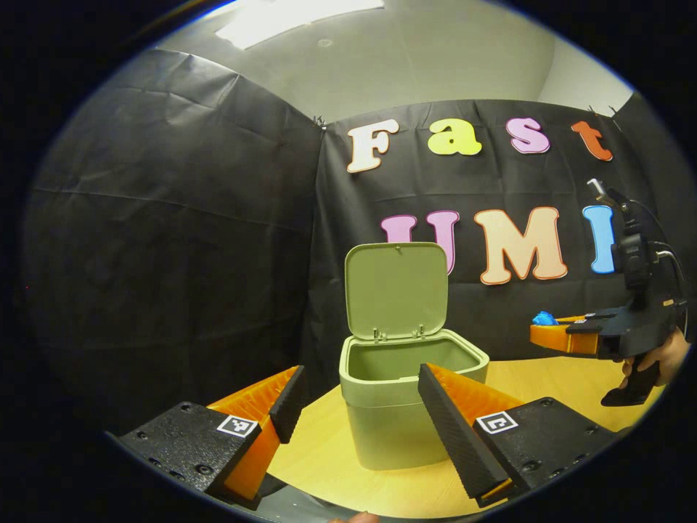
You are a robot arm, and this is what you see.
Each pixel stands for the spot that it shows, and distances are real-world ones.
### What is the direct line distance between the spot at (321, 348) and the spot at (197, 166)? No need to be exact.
102 cm

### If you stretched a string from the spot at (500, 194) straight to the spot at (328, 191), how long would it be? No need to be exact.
78 cm

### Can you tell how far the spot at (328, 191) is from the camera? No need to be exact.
108 cm

